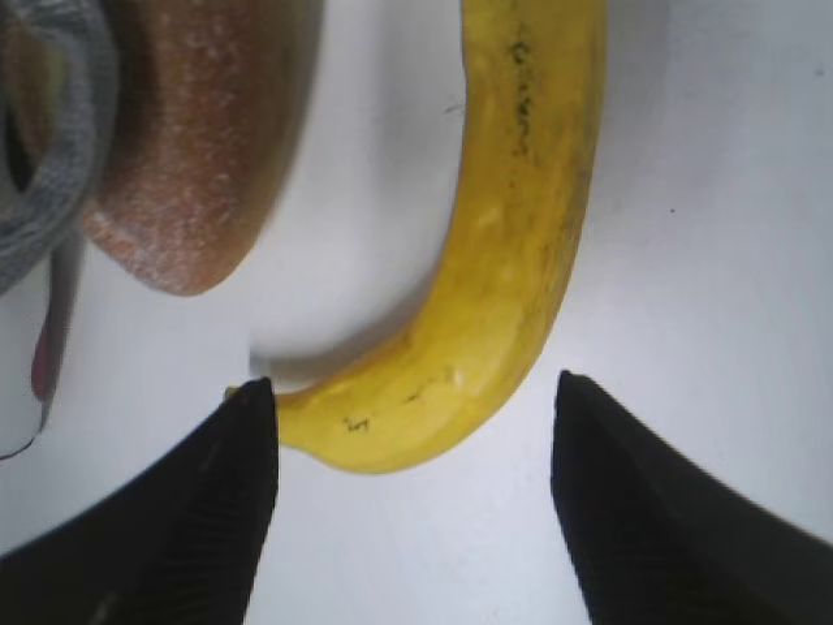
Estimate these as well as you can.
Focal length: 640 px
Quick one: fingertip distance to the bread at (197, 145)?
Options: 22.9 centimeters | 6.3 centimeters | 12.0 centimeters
12.0 centimeters
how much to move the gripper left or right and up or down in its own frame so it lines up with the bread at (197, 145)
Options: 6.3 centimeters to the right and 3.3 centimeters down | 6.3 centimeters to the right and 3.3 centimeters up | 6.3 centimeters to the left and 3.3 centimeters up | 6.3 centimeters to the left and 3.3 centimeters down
6.3 centimeters to the left and 3.3 centimeters up
